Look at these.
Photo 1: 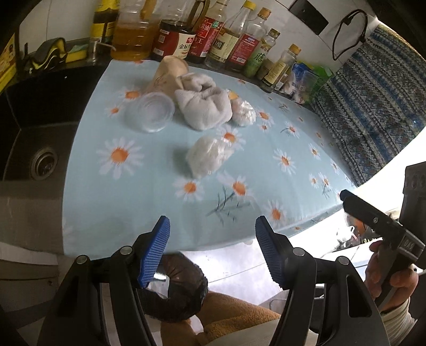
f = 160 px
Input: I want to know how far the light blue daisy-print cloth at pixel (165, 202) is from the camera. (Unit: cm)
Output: approx. 18.7cm
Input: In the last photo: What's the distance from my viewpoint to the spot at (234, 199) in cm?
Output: approx. 22.9cm
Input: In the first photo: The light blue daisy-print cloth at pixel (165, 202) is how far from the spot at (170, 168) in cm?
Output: approx. 4.8cm
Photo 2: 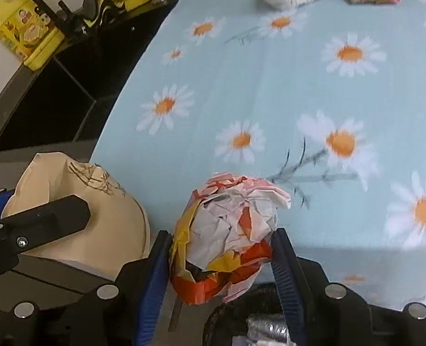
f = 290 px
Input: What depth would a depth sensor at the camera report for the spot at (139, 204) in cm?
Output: approx. 17.2cm
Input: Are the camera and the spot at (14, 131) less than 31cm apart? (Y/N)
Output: N
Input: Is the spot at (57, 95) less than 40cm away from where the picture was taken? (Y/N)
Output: N
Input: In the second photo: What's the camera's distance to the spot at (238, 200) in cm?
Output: approx. 11.0cm
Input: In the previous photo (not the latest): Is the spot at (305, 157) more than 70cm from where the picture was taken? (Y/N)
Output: N
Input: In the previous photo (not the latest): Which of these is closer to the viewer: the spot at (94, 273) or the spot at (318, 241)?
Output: the spot at (94, 273)
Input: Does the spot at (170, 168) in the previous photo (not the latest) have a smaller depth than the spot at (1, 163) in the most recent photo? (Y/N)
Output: Y
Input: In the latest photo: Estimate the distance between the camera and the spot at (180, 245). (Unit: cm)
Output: approx. 10.4cm
